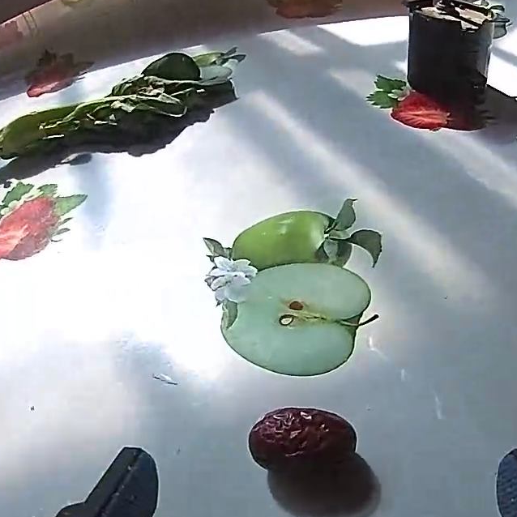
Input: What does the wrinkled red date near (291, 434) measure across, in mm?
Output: For the wrinkled red date near (291, 434), the width is 18 mm.
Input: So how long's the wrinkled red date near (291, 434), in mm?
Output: Measured along its longest side, the wrinkled red date near (291, 434) is about 32 mm.
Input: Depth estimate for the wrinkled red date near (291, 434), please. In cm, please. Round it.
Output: The distance from the camera to the wrinkled red date near (291, 434) is 14 cm.
